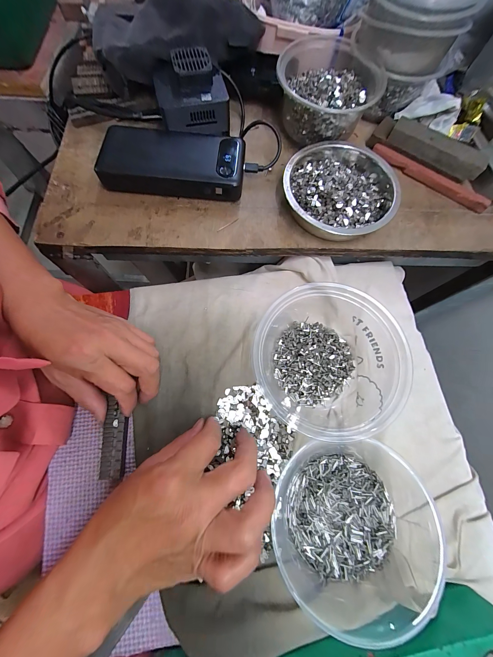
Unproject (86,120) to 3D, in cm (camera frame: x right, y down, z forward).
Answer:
(-19.9, -25.9, 30.7)

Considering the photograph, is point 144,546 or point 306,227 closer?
point 144,546

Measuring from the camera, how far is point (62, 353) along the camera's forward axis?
0.601 ft

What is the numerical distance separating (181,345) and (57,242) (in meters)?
0.17

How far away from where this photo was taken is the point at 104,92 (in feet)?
1.04

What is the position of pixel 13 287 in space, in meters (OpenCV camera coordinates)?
(-0.192, -0.034, 0.203)

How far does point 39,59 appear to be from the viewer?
0.39 meters

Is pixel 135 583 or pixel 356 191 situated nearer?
pixel 135 583

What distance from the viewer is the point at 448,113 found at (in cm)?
27.5

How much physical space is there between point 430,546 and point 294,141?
1.425ft

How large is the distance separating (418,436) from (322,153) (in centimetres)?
33.2

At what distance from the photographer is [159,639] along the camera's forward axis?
0.19 metres

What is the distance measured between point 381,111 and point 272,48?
15.8 cm

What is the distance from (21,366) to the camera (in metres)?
0.17

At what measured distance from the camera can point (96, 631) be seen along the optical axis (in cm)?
14.3

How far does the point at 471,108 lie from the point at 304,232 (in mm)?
231

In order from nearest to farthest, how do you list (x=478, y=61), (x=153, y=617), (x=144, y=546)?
(x=144, y=546)
(x=153, y=617)
(x=478, y=61)

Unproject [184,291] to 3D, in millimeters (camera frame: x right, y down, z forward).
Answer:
(-72, -43, 285)

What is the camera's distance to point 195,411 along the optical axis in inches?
9.41

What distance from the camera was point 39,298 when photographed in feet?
0.68

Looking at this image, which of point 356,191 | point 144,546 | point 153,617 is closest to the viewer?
point 144,546

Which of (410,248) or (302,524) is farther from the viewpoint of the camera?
(410,248)

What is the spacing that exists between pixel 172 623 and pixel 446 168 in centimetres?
50.6
